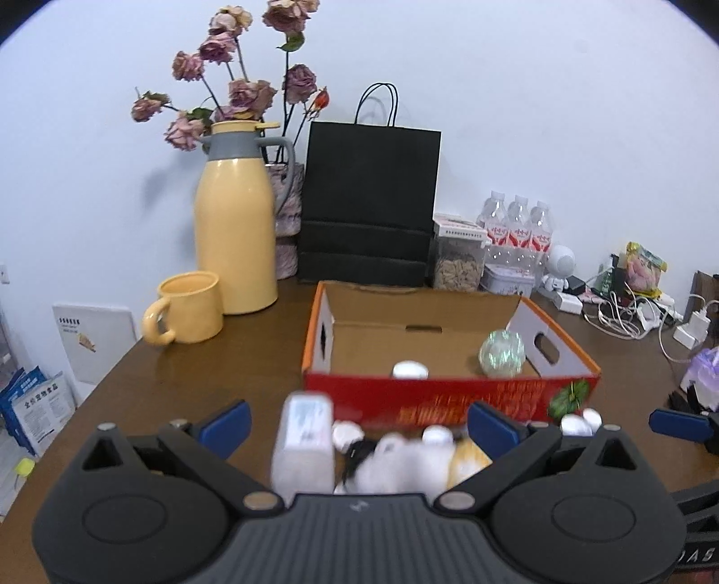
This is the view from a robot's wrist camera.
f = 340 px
The point at (330, 180) is how far from the camera (inches)? Roughly is fine. Leave out the unit.
23
What's the range from the camera to the point at (455, 279) (inches)? Roughly is fine. Leave out the unit.
26
Checking: how far is the point at (585, 85) from my camera right now (inches)? Roughly is fine. Leave out the unit.
21
Distance of the point at (401, 404) from the lens (inches)? Roughly is fine. Leave out the unit.
12
Distance from the point at (330, 180) to the point at (401, 404) (inches)? Roughly is fine. Leave out the unit.
18
Camera distance of the point at (561, 447) (inches)? Roughly is fine. Leave out the unit.
3
Work out how far the point at (298, 244) is from the camera's viewpoint. (in inches) Roughly is fine. Leave out the unit.
26
What's the camera's distance to the point at (612, 315) (inches)? Roughly is fine. Leave out the unit.
25
